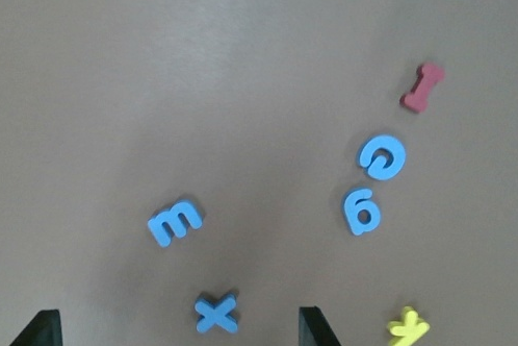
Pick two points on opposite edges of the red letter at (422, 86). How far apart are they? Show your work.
Real size ~ 3.6 cm
Opposite edges: (409, 110), (436, 63)
Apparent size = sqrt((436 - 409)**2 + (110 - 63)**2) = 54 px
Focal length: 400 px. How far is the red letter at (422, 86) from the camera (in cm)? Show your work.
Distance from the camera = focal length * real size / apparent size = 400 * 3.6 / 54 = 26.7 cm
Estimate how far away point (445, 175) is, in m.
0.296
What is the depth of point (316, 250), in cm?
30.6
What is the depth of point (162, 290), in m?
0.313
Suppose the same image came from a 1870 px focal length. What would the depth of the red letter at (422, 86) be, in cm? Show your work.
Distance from the camera = focal length * real size / apparent size = 1870 * 3.6 / 54 = 124.7 cm
